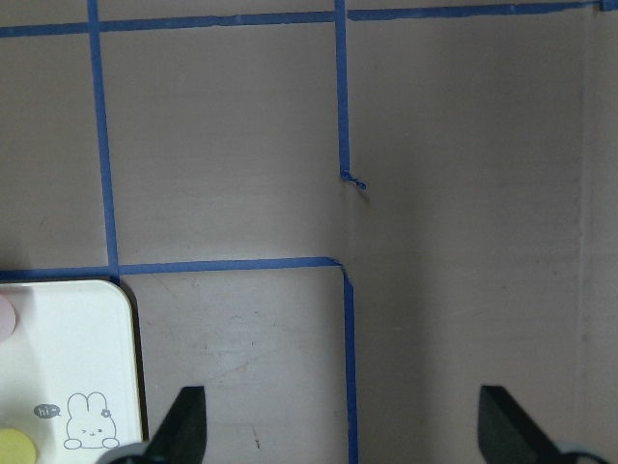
**Question:** Which direction along the image's vertical axis must the gripper shift to point at the rabbit drawing? Tell me briefly.
**Answer:** In the picture, down.

**Question:** Which way should the end effector shift to line up with the rabbit drawing, left or right? Tell me briefly.
**Answer:** Left!

**Question:** How far back from the lens is the rabbit drawing? Tell me briefly.
**Answer:** Estimated at 47.5 cm.

